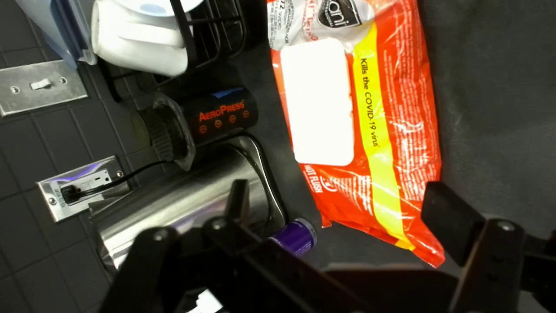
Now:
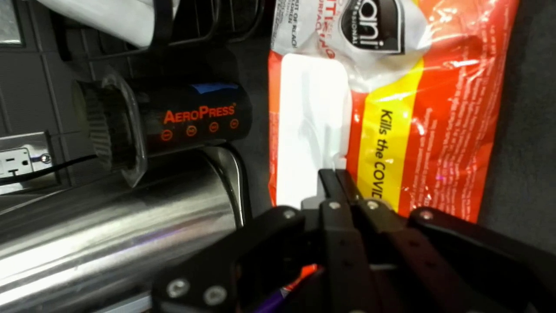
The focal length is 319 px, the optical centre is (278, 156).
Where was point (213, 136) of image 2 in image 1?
[234, 126]
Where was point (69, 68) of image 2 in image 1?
[121, 107]
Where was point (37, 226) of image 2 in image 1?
[132, 209]
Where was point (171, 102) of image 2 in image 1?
[201, 107]
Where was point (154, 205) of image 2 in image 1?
[206, 183]
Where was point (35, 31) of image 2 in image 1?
[94, 86]
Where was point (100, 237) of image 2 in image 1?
[174, 210]
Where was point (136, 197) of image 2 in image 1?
[191, 180]
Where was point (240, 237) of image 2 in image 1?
on the gripper
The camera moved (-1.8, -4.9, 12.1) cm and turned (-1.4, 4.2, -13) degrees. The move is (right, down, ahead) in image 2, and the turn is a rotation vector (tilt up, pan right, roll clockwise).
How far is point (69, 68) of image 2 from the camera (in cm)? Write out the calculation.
Same point in image 1: (121, 107)
Lens distortion: small
Without the rotation = (121, 107) rotated by (1.4, -4.2, 13) degrees = (107, 59)
Parallax in x = 107 − 69 = 38 px
Pixels from centre = 107 − 278 = -171 px
Depth = (focal length × move right − pixels from centre × move ahead) ÷ parallax = (319 × (-1.8) − (-171) × 12.1) ÷ 38 = (-574.2 − (-2069.1)) ÷ 38 = 1494.9 ÷ 38 = 39.3 cm
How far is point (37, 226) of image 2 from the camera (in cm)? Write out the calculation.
Same point in image 1: (132, 209)
Lens distortion: small
Without the rotation = (132, 209) rotated by (1.4, -4.2, 13) degrees = (96, 165)
Parallax in y = 165 − 226 = -61 px
Pixels from centre = 165 − 156 = 9 px
Depth = (focal length × move down − pixels from centre × move ahead) ÷ parallax = (319 × (-4.9) − 9 × 12.1) ÷ (-61) = (-1563.1 − 108.9) ÷ (-61) = -1672 ÷ (-61) = 27.4 cm
